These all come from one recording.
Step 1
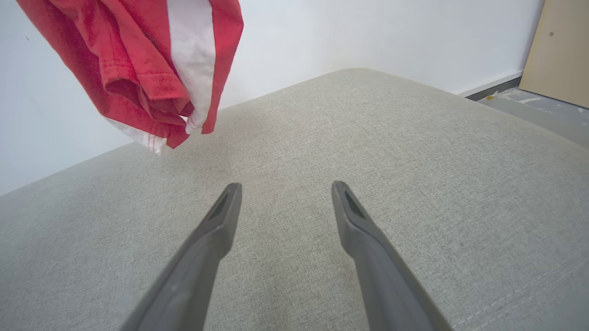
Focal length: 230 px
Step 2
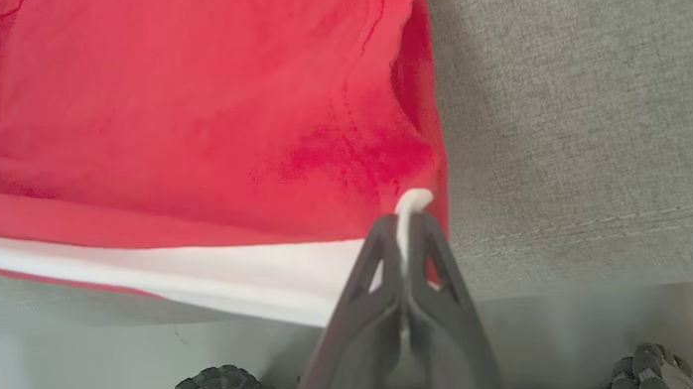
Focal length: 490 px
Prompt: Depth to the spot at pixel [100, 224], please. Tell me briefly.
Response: Roughly 22.2cm from the viewpoint.

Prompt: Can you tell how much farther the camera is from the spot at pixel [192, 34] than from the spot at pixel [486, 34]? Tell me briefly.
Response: Approximately 5.4cm.

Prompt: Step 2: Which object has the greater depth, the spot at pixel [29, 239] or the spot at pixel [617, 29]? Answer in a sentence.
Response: I think the spot at pixel [29, 239].

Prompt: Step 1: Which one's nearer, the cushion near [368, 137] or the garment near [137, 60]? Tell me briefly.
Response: Looks like the garment.

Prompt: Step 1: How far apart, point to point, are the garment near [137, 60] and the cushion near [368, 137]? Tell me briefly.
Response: Approximately 22.8cm.

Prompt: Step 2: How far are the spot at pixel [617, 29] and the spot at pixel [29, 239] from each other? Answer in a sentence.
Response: I'd say 25.6cm.

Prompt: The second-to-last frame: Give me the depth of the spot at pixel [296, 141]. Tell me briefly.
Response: About 28.2cm.

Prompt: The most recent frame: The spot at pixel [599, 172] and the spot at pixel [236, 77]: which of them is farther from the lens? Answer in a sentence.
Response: It's the spot at pixel [236, 77].

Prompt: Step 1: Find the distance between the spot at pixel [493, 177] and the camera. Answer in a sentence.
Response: It's 19.3cm away.

